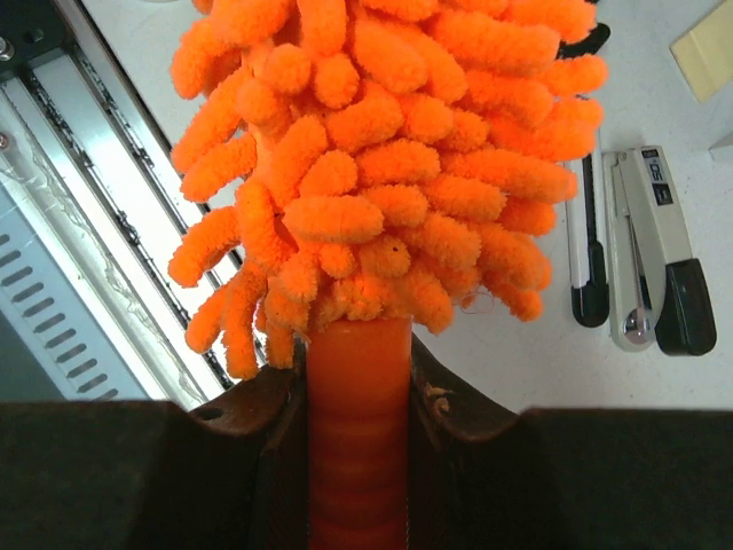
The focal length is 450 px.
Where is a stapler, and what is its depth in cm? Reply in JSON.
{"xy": [660, 298], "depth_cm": 30.5}
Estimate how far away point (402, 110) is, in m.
0.07
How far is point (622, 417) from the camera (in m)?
0.03
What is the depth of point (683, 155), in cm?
35.0
